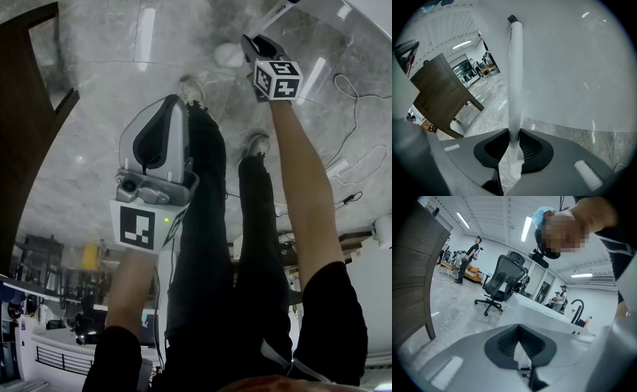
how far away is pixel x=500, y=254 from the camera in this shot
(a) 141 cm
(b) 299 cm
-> b
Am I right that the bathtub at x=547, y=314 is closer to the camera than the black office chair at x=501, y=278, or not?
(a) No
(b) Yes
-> b
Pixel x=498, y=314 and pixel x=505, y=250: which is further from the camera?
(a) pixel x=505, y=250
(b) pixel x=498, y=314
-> a
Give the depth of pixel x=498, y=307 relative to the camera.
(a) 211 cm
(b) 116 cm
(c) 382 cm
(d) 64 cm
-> b
